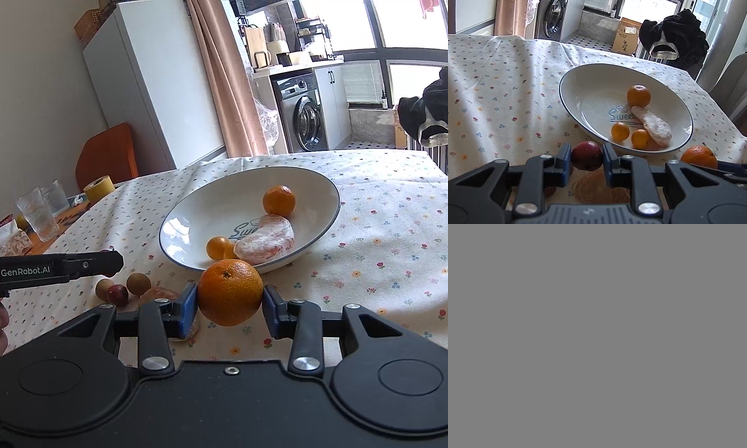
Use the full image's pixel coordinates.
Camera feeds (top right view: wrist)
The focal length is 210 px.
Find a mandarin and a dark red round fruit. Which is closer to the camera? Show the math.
Mandarin: at (638, 95), depth ~ 32.8 cm
Dark red round fruit: at (587, 155), depth ~ 13.3 cm
Comparison: 13.3 < 32.8
Answer: dark red round fruit
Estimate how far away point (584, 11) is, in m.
2.726
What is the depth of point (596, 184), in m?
0.198
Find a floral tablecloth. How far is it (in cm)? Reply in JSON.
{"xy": [463, 93], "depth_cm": 26.5}
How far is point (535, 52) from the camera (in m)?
0.431
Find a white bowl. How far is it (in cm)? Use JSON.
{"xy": [590, 85], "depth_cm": 34.8}
